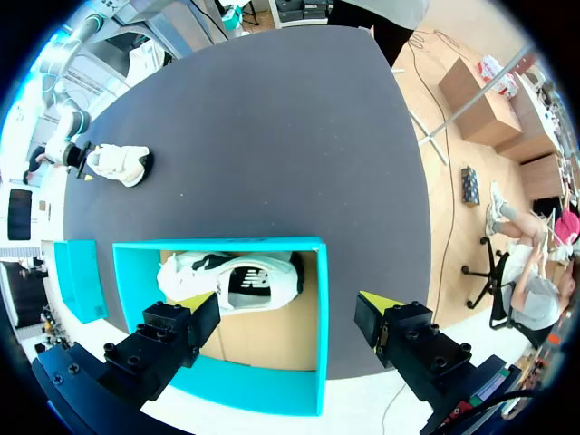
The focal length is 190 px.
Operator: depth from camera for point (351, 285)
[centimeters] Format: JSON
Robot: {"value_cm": 32.8}
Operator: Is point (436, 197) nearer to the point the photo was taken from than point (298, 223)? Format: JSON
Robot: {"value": false}
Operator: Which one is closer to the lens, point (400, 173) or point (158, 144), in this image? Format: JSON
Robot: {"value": "point (400, 173)"}
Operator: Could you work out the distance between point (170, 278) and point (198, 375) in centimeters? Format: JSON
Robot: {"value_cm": 22.8}
